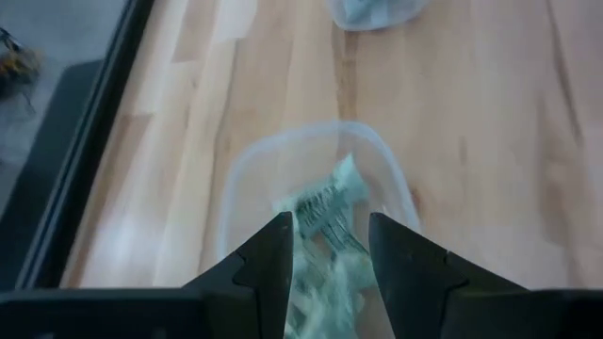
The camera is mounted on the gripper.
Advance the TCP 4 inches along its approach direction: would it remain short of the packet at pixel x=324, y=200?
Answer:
No
